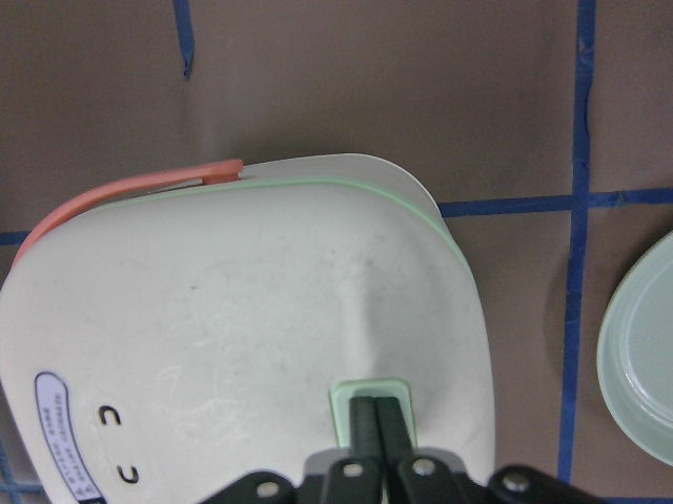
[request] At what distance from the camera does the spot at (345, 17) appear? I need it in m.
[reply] Maybe 0.296 meters.
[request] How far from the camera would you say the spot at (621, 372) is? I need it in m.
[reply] Its depth is about 0.322 meters.
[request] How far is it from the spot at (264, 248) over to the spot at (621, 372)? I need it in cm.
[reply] My estimate is 28.3 centimeters.
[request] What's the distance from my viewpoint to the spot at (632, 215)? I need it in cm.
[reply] It's roughly 30.8 centimeters from the lens.
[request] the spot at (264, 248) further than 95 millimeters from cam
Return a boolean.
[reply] True
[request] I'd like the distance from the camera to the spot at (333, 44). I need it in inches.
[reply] Somewhere near 11.8 inches.
